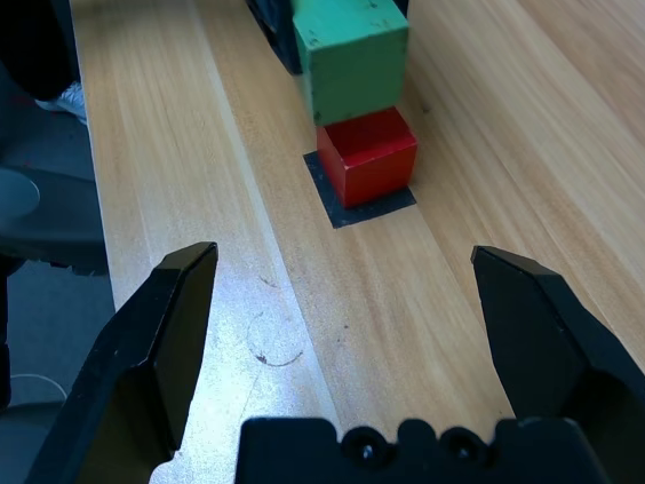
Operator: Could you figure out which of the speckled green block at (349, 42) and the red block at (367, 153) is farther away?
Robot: The red block is the more distant one.
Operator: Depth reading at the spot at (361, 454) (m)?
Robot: Roughly 0.064 metres.
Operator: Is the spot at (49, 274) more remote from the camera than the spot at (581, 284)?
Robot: Yep.
